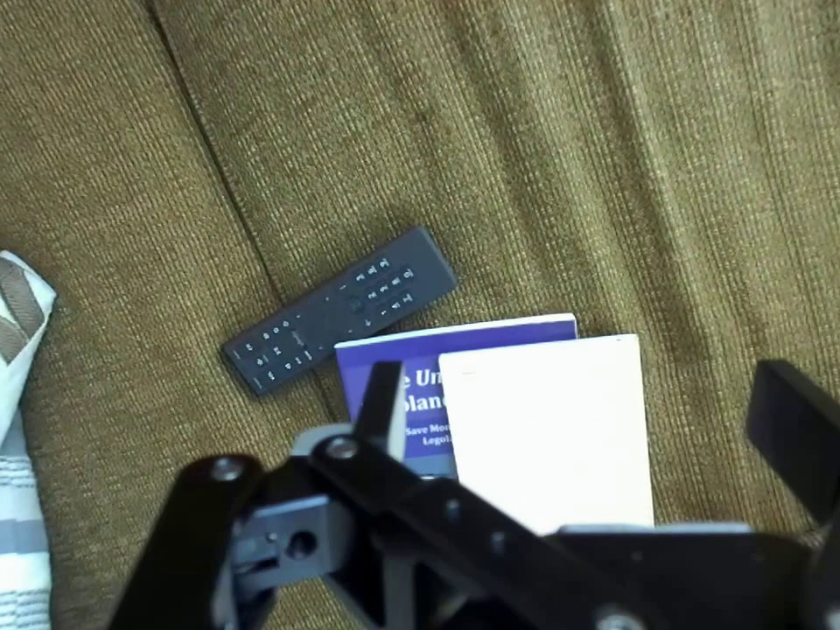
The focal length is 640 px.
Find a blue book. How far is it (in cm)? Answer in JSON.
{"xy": [418, 346], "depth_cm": 41.6}
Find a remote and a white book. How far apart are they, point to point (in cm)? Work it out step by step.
Remote: pixel (399, 278), depth ≈ 40.0 cm
White book: pixel (542, 399), depth ≈ 41.5 cm
Offset across the image ≈ 12.0 cm
Depth offset = 41.5 - 40.0 = 1.5 cm
Straight-line distance = √(offset across the image² + depth offset²) = √(12.0² + 1.5²) = 12.1 cm
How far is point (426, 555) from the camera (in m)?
0.087
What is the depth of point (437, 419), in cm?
43.1
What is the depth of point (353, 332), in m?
0.420
